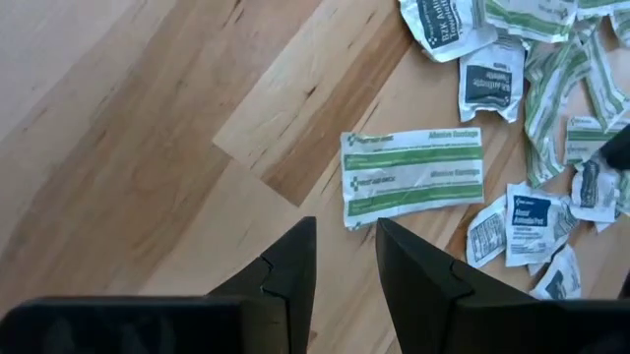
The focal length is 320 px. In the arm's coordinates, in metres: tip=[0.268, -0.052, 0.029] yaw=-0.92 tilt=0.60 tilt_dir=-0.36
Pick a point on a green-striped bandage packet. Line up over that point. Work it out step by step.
Green-striped bandage packet: at (412, 175)
Spot straight below the gripper: (305, 222)
Error right in the image ≈ 0.059 m
Error up in the image ≈ 0.019 m
Image right, in the arm's axes = (cos(yaw), sin(yaw)) = (cos(-0.92), sin(-0.92)) = (0.606, -0.796)
Image up, in the arm's axes = (-sin(yaw), cos(yaw)) = (0.796, 0.606)
Move = error right × image right + error up × image up = 0.059 × (0.606, -0.796) + 0.019 × (0.796, 0.606) = (0.051, -0.035) m
New position = tip + move = (0.268, -0.052) + (0.051, -0.035) = (0.319, -0.087) m
Distance to move = √(0.051² + (-0.035)²) = 0.062 m
Already lined up (within 0.02 m)? 0.062 ≥ 0.02, so no
